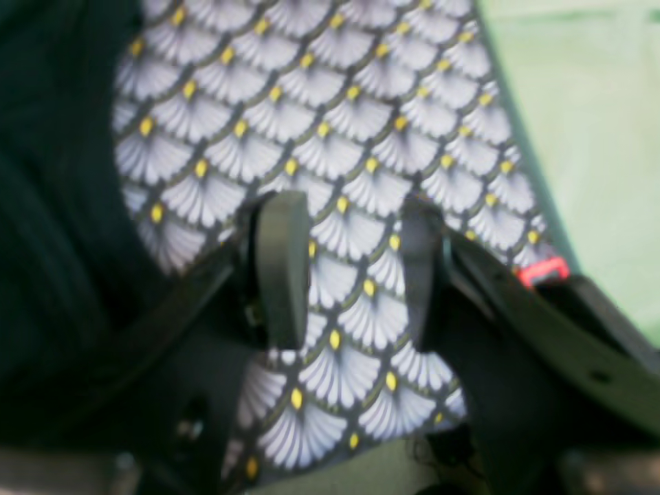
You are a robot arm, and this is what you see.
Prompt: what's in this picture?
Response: A wrist-camera view of dark gripper fingers over a white, black and yellow scallop-patterned surface, with dark fabric on the left and pale green material on the right.

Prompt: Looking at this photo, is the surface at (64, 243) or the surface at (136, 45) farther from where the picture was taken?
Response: the surface at (136, 45)

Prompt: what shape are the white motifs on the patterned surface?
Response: They're fan-shaped, like scallops.

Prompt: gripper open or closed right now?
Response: It's open.

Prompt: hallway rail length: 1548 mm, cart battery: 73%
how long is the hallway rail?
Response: The hallway rail is 1548 mm long.

